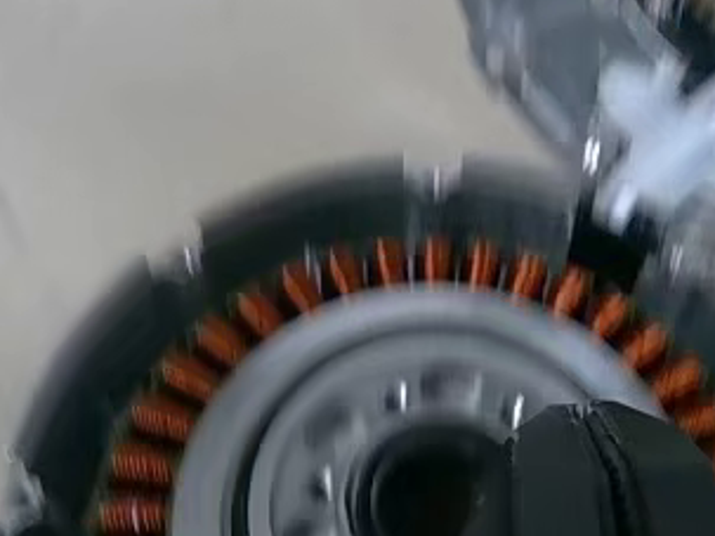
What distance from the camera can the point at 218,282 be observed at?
0.408 feet

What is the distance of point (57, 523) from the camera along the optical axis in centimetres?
10.5

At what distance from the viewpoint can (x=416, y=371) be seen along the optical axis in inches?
4.48

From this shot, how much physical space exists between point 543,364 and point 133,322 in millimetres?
51

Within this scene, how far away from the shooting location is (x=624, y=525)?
0.067 metres

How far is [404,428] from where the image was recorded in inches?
4.31

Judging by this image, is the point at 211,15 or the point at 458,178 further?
the point at 211,15

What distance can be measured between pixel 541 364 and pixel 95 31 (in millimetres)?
115

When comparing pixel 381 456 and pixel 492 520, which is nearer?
pixel 492 520

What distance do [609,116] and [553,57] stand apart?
0.010 metres

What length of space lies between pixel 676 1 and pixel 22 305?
0.345 feet

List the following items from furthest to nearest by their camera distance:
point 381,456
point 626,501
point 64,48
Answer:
point 64,48, point 381,456, point 626,501

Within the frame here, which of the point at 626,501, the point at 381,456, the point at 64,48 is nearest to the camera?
the point at 626,501

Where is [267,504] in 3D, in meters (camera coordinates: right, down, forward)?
(-0.010, 0.026, 0.105)

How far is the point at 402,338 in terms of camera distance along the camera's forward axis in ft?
0.384

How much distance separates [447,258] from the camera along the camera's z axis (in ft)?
0.416

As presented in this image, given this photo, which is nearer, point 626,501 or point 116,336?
point 626,501

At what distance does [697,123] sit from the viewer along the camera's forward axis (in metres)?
0.112

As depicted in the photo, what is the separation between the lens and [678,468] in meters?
0.071

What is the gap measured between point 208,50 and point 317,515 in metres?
0.106

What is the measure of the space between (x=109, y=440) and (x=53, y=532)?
13 millimetres

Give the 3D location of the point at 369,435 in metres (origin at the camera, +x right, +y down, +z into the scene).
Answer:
(0.002, 0.020, 0.109)

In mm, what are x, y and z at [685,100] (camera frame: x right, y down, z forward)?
(40, -21, 112)
